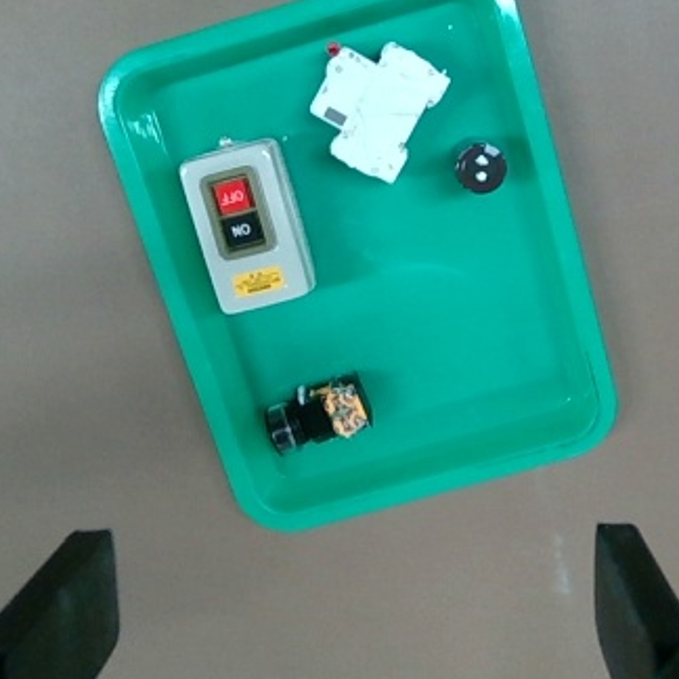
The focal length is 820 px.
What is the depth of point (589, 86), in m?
0.522
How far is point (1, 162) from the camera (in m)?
0.526
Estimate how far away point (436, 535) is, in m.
0.582
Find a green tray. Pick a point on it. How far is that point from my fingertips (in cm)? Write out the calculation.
Where the fingertips would meet: pixel (360, 542), depth ≈ 16.4 cm
Green tray: pixel (550, 248), depth ≈ 52.4 cm
Ahead = object depth - fingertip depth = 52.4 - 16.4 = 36.0 cm
Right of the fingertips ≈ 10.0 cm
Down from the fingertips ≈ -5.4 cm
Distance = √(ahead² + right² + down²) = √(36.0² + 10.0² + (-5.4)²) = 37.8 cm
